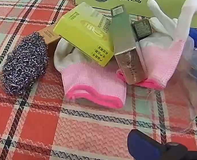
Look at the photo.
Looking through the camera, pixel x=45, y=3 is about 37 cm away.
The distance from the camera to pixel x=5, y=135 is 18 cm.
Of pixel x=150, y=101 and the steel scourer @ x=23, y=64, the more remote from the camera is pixel x=150, y=101.
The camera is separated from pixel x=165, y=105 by 25 cm.
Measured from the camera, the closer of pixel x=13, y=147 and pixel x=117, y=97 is pixel x=13, y=147.
